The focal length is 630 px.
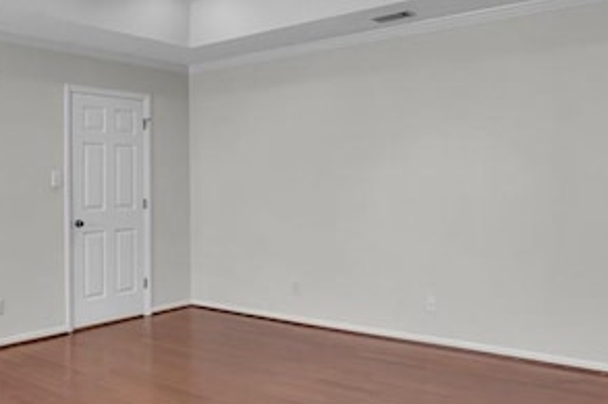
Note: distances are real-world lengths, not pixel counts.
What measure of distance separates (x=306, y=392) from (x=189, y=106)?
11.7 feet

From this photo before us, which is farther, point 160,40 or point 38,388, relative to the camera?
point 160,40

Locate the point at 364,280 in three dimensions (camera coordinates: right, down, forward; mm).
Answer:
(471, 655, 5525)

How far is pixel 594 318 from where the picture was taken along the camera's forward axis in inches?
182

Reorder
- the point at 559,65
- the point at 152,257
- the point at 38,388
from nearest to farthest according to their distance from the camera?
the point at 38,388
the point at 559,65
the point at 152,257

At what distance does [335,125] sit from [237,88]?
1171 millimetres

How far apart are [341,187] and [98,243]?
2.24 meters

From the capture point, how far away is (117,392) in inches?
153

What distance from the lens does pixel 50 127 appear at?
5.13 meters

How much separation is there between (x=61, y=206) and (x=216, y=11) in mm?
2147

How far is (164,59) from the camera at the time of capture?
19.4 feet

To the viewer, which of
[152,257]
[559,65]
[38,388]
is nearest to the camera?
[38,388]

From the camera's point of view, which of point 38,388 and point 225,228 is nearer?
point 38,388

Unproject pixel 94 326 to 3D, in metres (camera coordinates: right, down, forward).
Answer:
(-1.90, 1.12, 5.55)

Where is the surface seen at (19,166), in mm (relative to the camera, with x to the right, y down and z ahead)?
(-2335, -289, 4898)

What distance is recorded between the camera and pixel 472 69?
500cm

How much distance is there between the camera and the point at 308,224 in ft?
19.0

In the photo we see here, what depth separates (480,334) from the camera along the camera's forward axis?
16.5 ft

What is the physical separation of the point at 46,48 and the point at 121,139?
1.12 m

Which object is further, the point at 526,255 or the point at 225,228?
the point at 225,228

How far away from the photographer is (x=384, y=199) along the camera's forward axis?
5403 mm

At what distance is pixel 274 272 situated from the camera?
238 inches

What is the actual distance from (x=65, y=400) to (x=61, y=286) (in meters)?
1.77
